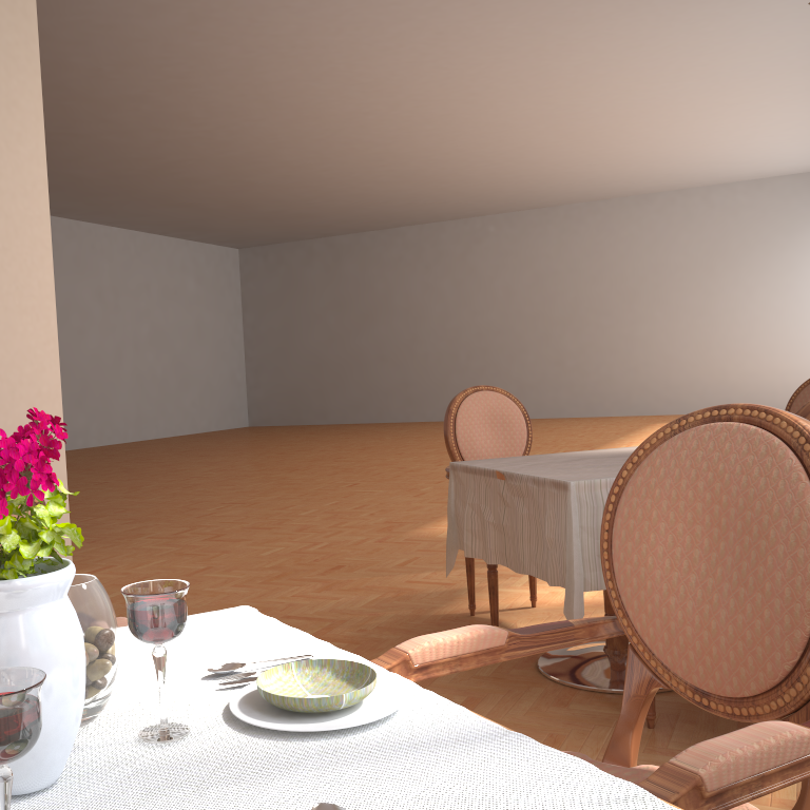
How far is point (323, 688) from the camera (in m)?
0.894
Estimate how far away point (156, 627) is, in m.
0.814
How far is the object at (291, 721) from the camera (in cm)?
90.7
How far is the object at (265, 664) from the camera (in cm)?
103.7
